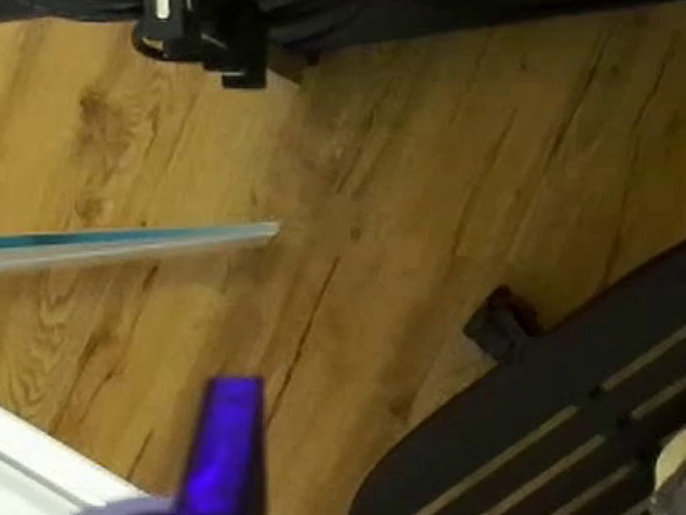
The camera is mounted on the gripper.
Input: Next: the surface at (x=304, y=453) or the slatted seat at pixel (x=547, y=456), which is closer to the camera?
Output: The slatted seat at pixel (x=547, y=456).
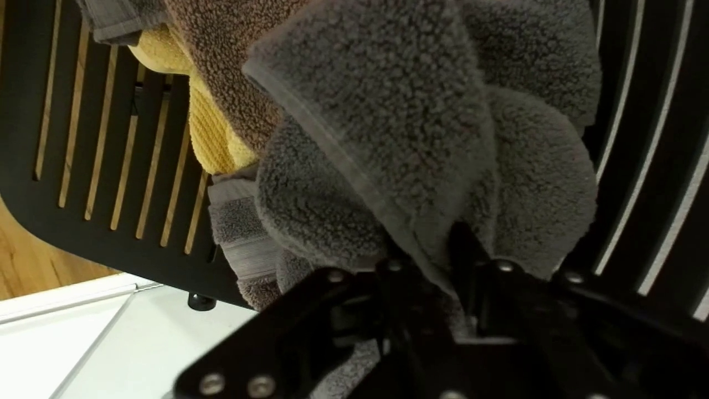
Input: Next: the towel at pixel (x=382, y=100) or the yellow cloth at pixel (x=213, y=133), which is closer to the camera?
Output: The towel.
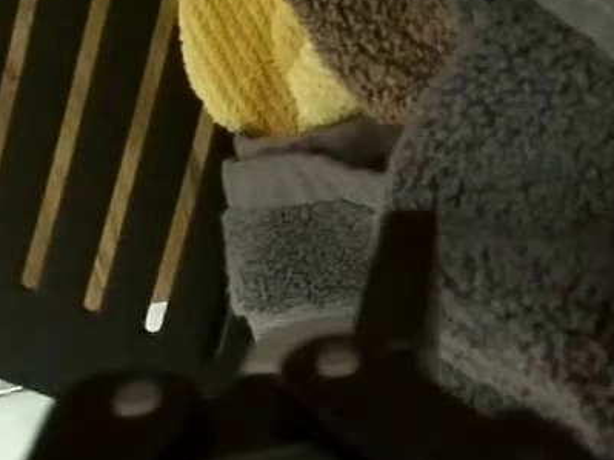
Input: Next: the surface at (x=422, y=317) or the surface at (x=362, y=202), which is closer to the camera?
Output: The surface at (x=422, y=317).
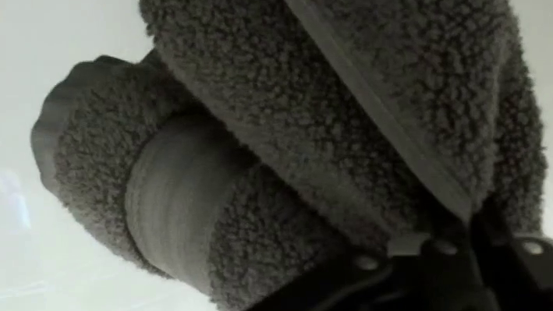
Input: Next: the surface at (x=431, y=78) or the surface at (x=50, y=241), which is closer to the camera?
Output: The surface at (x=431, y=78).
